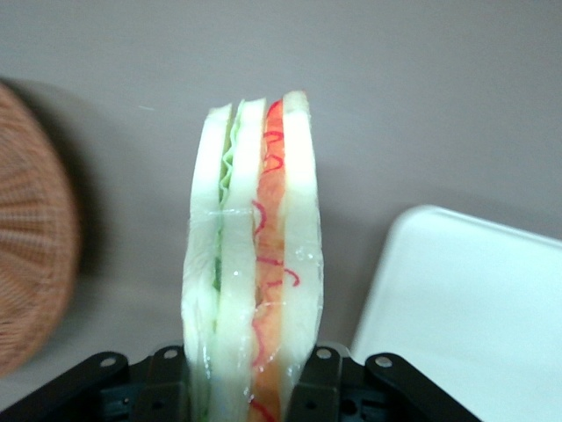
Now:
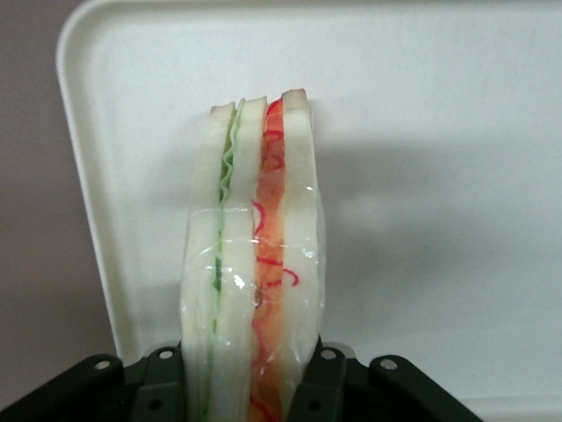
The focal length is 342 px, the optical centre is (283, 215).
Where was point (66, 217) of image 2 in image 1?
[341, 294]
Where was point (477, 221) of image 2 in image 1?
out of view
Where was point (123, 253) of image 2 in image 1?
[368, 326]
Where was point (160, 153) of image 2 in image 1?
[418, 279]
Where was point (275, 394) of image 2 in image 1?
moved
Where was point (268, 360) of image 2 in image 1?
moved
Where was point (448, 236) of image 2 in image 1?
out of view
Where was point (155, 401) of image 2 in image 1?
on the gripper
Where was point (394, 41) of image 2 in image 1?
out of view
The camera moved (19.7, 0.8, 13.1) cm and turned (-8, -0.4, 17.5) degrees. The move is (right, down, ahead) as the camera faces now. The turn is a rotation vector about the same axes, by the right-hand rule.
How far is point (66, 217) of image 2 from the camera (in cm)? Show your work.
Match in image 1: (341, 294)
Lens distortion: small
Without the rotation = (341, 294) rotated by (8, 0.4, -17.5) degrees = (356, 225)
Disparity in x = 356 - 66 = 290 px
Pixels from centre = 356 - 283 = 73 px
Depth = (focal length * move right - pixels from centre * move ahead) / disparity = (342 * 19.7 - 73 * 13.1) / 290 = (6737.4 - 956.3) / 290 = 5781.1 / 290 = 19.9 cm
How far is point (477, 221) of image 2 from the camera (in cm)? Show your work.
Match in image 1: out of view, so can't triangulate
Depth by eye ~ 19.6 cm
